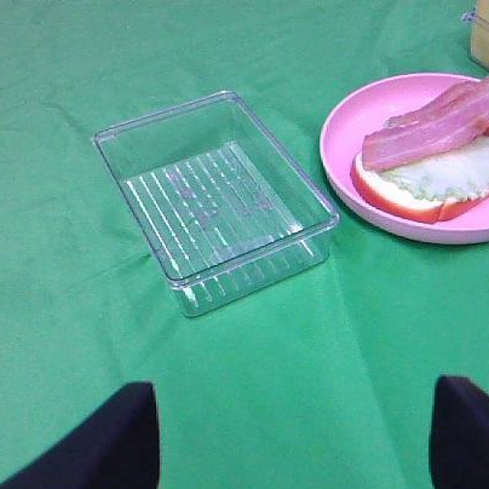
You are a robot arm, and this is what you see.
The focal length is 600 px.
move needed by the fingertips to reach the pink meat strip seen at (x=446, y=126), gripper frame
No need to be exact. 13 centimetres right, 0 centimetres up, 41 centimetres forward
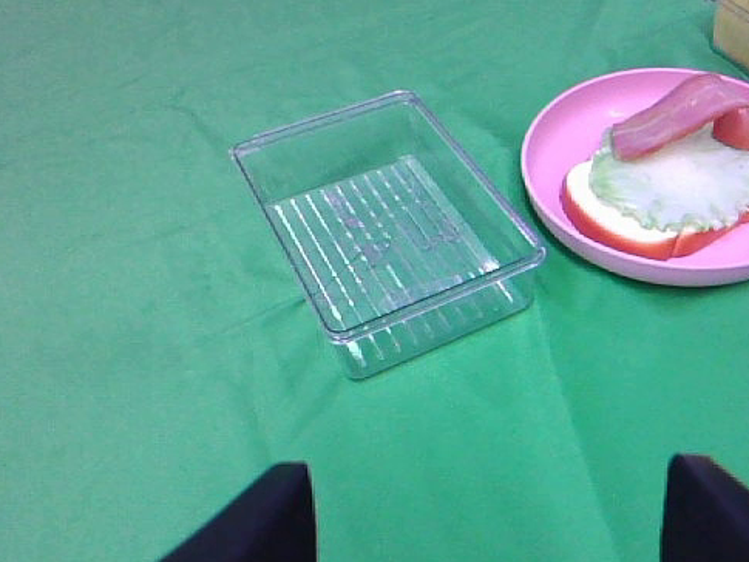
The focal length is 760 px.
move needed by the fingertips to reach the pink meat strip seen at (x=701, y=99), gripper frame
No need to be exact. 15 centimetres right, 2 centimetres up, 42 centimetres forward
